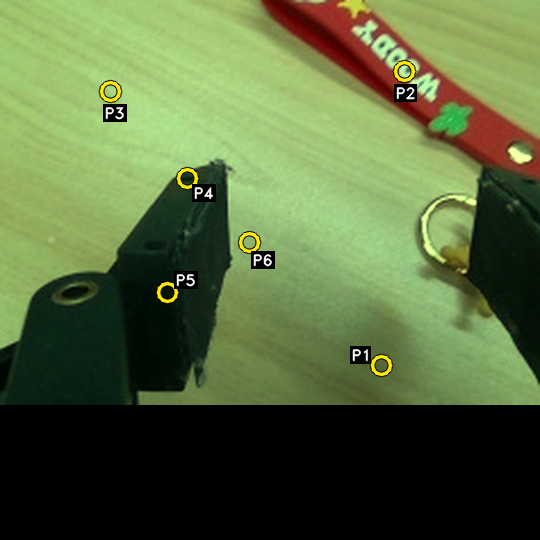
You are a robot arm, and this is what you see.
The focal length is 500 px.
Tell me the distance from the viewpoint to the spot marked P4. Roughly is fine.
0.10m
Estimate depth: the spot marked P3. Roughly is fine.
0.15m
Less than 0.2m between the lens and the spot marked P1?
yep
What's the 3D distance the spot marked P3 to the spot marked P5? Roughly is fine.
0.09m
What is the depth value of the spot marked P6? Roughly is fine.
0.13m
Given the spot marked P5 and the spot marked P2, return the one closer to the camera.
the spot marked P5
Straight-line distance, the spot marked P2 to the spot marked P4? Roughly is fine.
0.08m
